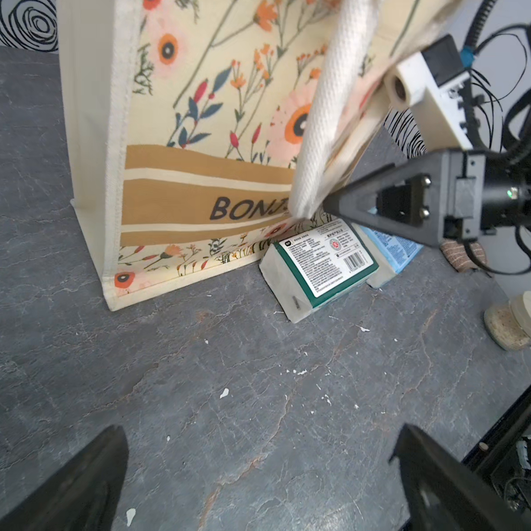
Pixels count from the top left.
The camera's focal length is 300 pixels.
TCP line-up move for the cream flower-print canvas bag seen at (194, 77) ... Left 1 inch / up 4 inches
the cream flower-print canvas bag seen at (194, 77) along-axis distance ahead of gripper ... 5 inches
